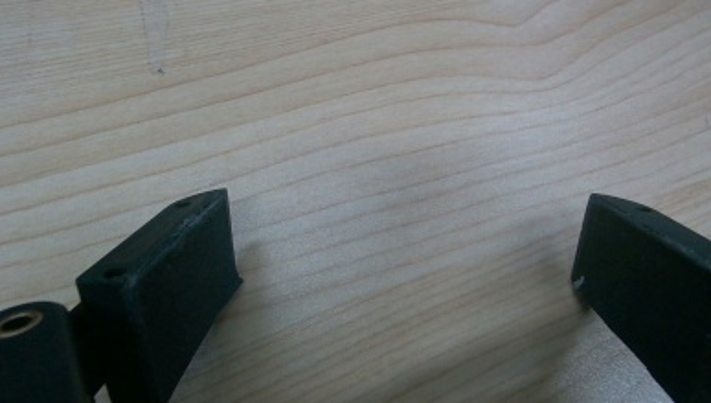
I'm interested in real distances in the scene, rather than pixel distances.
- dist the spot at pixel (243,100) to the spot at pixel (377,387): 90 mm
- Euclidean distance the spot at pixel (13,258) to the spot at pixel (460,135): 124 mm
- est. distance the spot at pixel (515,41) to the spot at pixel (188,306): 128 mm
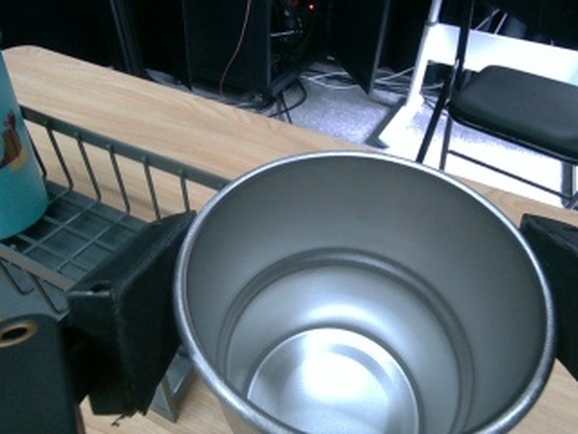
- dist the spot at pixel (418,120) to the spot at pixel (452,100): 825 mm
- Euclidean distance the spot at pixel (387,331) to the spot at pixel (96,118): 446 mm
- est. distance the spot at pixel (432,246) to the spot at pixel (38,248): 249 mm
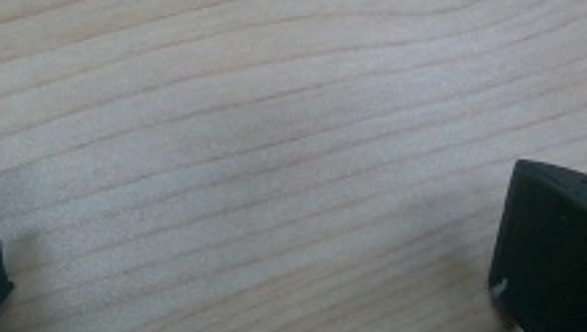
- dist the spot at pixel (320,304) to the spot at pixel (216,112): 41 mm
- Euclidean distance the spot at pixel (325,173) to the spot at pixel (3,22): 75 mm
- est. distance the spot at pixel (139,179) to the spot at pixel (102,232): 12 mm
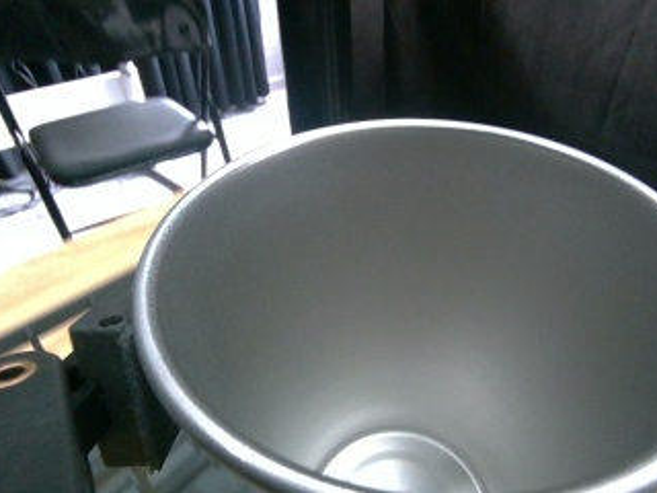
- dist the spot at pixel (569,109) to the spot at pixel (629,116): 151 mm
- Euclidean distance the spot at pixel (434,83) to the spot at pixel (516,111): 318 mm
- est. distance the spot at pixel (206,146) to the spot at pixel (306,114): 524 mm
